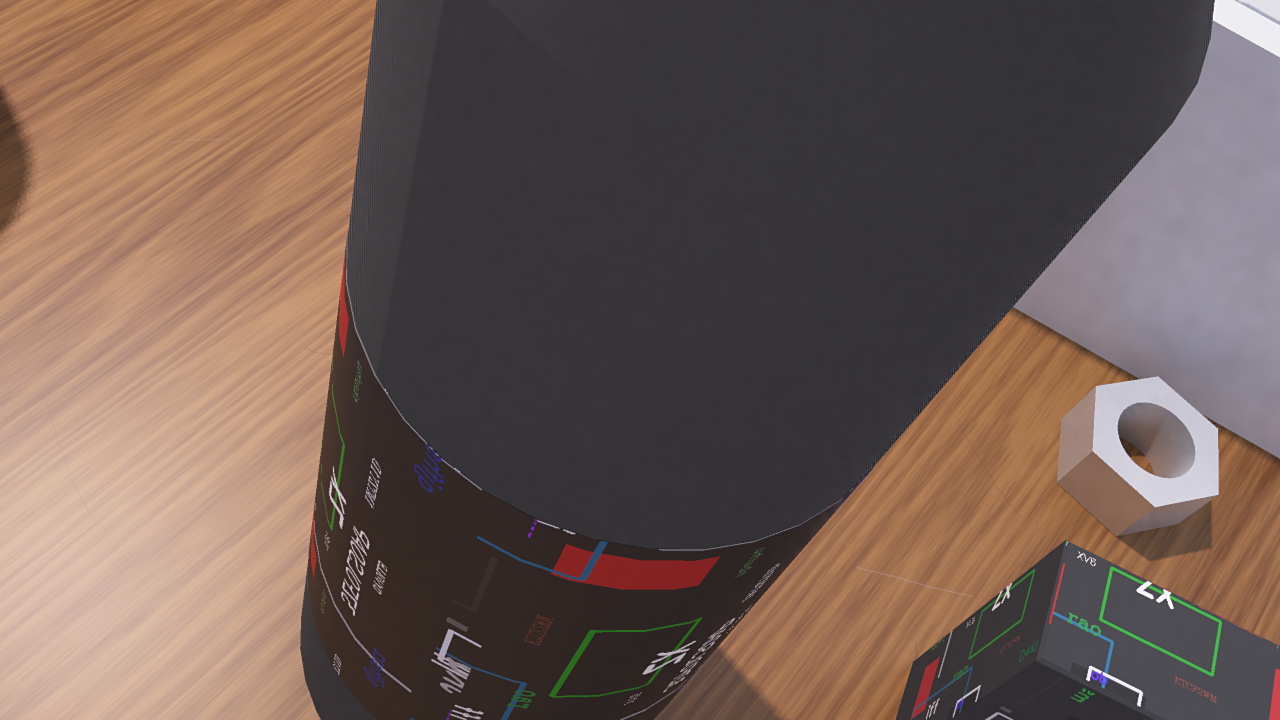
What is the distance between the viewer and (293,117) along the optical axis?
1.318ft

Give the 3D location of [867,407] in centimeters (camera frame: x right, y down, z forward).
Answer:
(2.6, 0.5, 16.0)

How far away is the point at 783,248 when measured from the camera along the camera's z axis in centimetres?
12.9

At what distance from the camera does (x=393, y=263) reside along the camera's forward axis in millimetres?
168

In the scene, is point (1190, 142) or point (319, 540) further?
point (1190, 142)

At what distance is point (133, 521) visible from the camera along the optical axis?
12.97 inches

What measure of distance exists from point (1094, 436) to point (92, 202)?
281mm

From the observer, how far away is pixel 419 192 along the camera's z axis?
153 mm

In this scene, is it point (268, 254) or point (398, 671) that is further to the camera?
point (268, 254)

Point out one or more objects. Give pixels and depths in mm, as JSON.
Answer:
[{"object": "nut", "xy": [1157, 437], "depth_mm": 409}]

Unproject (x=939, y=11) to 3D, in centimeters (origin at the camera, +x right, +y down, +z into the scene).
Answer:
(2.5, -2.9, 11.4)

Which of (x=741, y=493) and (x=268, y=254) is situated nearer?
(x=741, y=493)

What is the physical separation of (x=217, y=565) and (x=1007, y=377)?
23.3 centimetres

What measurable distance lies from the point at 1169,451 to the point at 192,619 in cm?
27.4

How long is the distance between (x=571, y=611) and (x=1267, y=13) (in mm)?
452

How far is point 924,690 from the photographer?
0.339m

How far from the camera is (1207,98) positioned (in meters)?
0.350

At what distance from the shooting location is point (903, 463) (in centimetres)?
39.3
